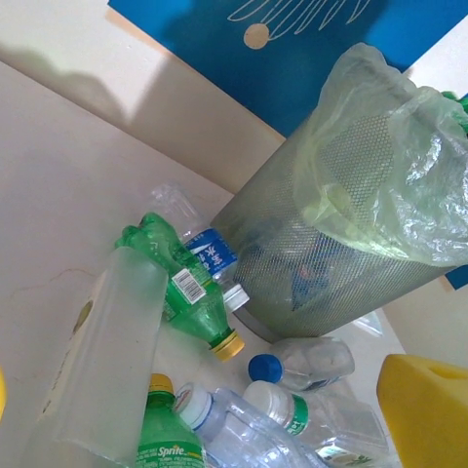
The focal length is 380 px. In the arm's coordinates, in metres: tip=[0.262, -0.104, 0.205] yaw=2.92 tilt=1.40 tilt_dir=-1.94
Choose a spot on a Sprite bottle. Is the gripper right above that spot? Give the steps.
Sprite bottle: at (170, 444)
Going straight down, the gripper lands: below the image
Offset right in the image ≈ 0.095 m
Offset up in the image ≈ 0.053 m
Image right, in the arm's axes = (cos(yaw), sin(yaw)) = (cos(2.92), sin(2.92)) = (-0.976, 0.220)
Image up, in the arm's axes = (-sin(yaw), cos(yaw)) = (-0.220, -0.976)
Move = offset right * image right + offset up * image up = 0.095 * (-0.976, 0.220) + 0.053 * (-0.220, -0.976) = (-0.104, -0.031) m
New position = tip + move = (0.262, -0.104) + (-0.104, -0.031) = (0.158, -0.135) m
Length of the move = sqrt((-0.104)^2 + (-0.031)^2) = 0.109 m
Lined up (within 0.02 m)? 0.109 >= 0.02, so no
